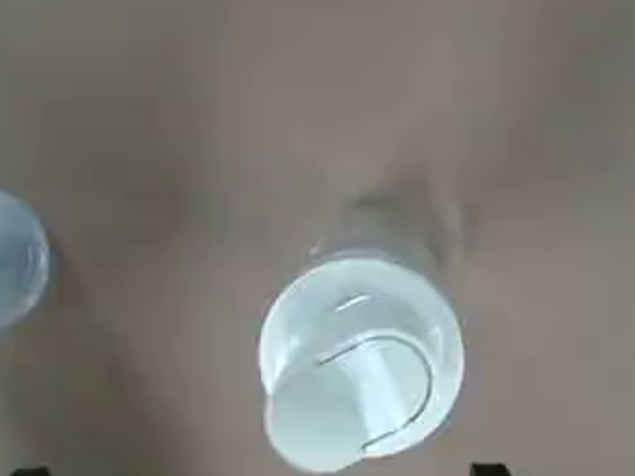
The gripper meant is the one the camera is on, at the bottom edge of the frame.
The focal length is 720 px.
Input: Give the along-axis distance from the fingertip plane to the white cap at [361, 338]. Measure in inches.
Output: Roughly 0.9in.
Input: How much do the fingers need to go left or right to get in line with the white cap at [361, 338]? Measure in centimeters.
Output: 2.2cm to the right.
